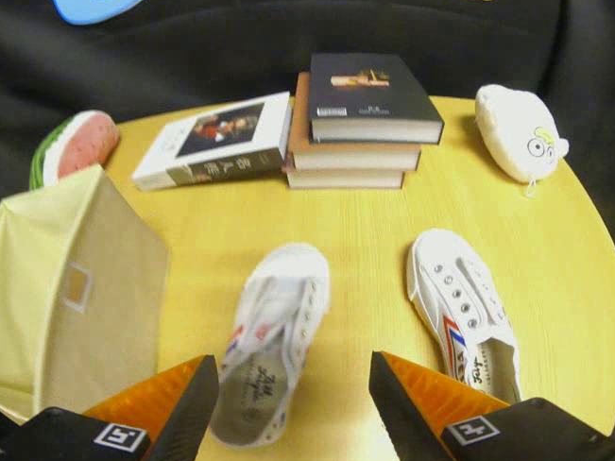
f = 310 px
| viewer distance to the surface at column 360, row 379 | 27 cm |
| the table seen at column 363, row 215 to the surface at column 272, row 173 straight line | 16 cm |
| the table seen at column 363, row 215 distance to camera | 40 cm |
